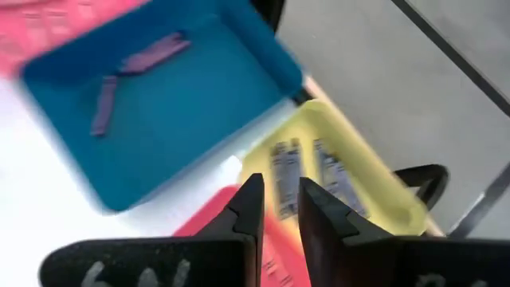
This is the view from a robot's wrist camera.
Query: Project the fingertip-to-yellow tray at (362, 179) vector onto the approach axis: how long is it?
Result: 0.179 m.
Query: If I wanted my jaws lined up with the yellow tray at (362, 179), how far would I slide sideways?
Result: 0.115 m right.
